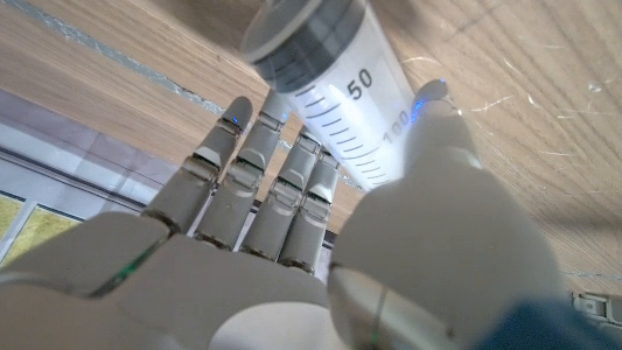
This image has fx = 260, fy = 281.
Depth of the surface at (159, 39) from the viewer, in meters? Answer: 0.187 meters
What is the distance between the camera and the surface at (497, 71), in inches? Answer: 5.9 inches
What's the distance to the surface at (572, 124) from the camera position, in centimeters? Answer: 17.2 centimeters
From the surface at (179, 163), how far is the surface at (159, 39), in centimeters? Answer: 29.7 centimeters
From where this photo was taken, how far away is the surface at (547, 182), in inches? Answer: 9.1 inches
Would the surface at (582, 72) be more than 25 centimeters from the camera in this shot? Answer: no
